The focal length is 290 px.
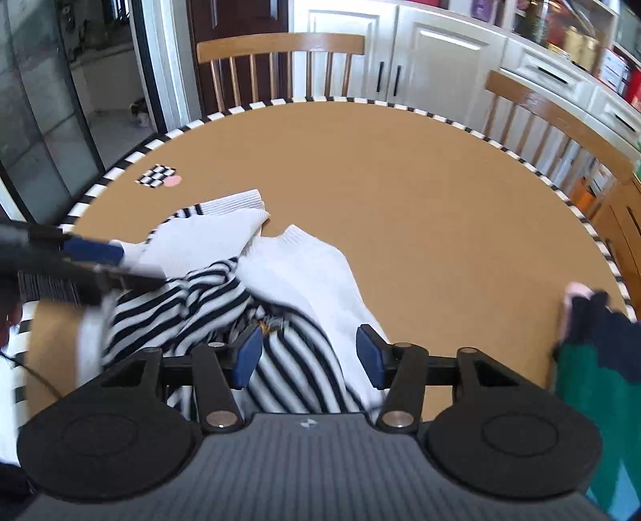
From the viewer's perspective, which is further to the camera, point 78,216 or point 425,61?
point 425,61

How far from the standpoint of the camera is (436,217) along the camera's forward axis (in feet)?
1.24

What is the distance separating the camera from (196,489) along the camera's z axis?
0.04 metres

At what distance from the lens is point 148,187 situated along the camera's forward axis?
39.1 cm

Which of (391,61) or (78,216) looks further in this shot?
(391,61)

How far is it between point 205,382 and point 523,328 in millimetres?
349

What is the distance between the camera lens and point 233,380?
86 millimetres

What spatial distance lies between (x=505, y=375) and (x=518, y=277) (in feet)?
1.09

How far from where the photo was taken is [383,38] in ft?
3.12

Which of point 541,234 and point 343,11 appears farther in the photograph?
point 343,11

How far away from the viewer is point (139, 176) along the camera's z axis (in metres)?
0.41

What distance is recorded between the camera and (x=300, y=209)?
1.222ft

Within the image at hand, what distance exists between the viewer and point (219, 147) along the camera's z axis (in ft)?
1.50

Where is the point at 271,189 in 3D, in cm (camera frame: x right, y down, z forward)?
(-5.5, -9.7, 39.3)

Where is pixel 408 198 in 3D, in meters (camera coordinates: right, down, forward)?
(0.134, -0.087, 0.396)

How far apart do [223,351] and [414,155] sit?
1.537 feet

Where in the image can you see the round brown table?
(401, 180)

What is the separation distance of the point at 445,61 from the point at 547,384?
1.21m
